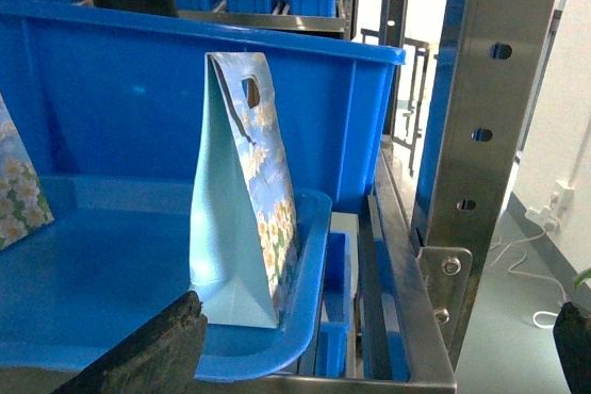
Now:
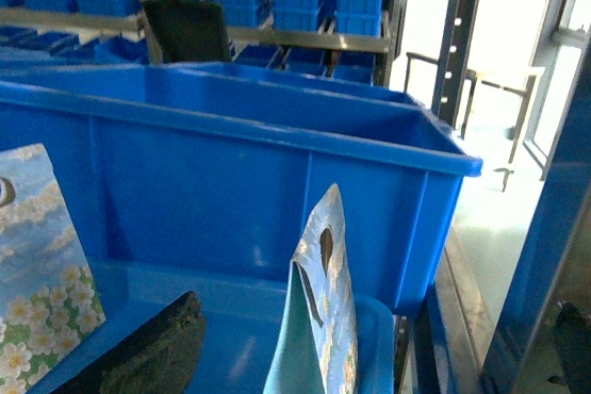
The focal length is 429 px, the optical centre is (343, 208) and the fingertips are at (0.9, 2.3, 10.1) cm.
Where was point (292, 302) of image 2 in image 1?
[209, 98]
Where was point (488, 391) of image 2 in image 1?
[413, 239]
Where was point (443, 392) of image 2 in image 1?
[375, 238]
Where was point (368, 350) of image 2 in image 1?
[308, 224]
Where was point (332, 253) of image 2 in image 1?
[259, 104]
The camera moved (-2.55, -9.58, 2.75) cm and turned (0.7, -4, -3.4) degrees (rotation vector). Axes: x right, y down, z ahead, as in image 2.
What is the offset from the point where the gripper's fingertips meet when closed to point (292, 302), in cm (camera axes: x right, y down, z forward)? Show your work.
Match in image 1: (209, 98)
Lens distortion: small
Corrected for the turn = (209, 98) rotated by (-0.7, 4, 3.4) degrees = (248, 99)
Disparity in y = 99 - 302 = -203 px
Pixels from centre = 99 - 208 = -109 px
Depth = (focal length * move down - pixels from centre * move ahead) / disparity = (429 * (-9.58) - (-109) * 2.75) / (-203) = (-4109.82 - (-299.75)) / (-203) = -3810.07 / (-203) = 18.8 cm
Right of the camera = (x - centre x) * depth / focal length = (292 - 343) * 18.8 / 429 = -2.2 cm
Down from the camera = (y - centre y) * depth / focal length = (302 - 208) * 18.8 / 429 = 4.1 cm
Offset = (right, down, depth) - fingertips = (-2.2, 4.1, 18.8) - (0.9, 2.3, 10.1) = (-3.1, 1.8, 8.7) cm
If I closed now, would that point be between the fingertips? no
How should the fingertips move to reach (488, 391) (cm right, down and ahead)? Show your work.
Match in image 1: (413, 239)
Lens distortion: small
Corrected for the turn = (413, 239) rotated by (-0.7, 4, 3.4) degrees = (442, 250)
Disparity in y = 250 - 391 = -141 px
Pixels from centre = 250 - 208 = 42 px
Depth = (focal length * move down - pixels from centre * move ahead) / disparity = (429 * (-9.58) - 42 * 2.75) / (-141) = (-4109.82 - 115.5) / (-141) = -4225.32 / (-141) = 30.0 cm
Right of the camera = (x - centre x) * depth / focal length = (488 - 343) * 30.0 / 429 = 10.1 cm
Down from the camera = (y - centre y) * depth / focal length = (391 - 208) * 30.0 / 429 = 12.8 cm
Offset = (right, down, depth) - fingertips = (10.1, 12.8, 30.0) - (0.9, 2.3, 10.1) = (9.2, 10.5, 19.9) cm
If I closed now, would that point be between the fingertips? no
